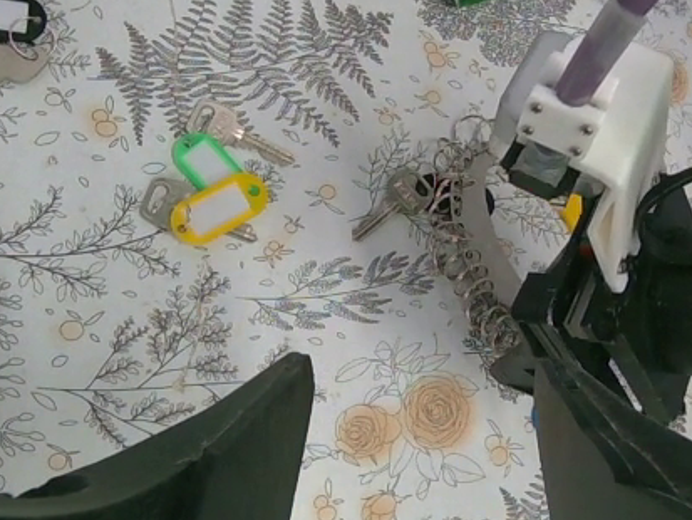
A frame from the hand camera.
Query: If I push the green-tagged key at (203,160) from its right side, will it move away from the centre or toward the centre of the photo?
A: toward the centre B: away from the centre
Result: B
Query: Suppose the green-tagged key at (203,160) gets flicked horizontally so it leaves the picture as soon as possible. Does it go right or left?
A: left B: right
Result: A
Query: Would someone who claims the yellow-tagged key at (225,205) lies left of the image centre be mistaken?
A: no B: yes
Result: A
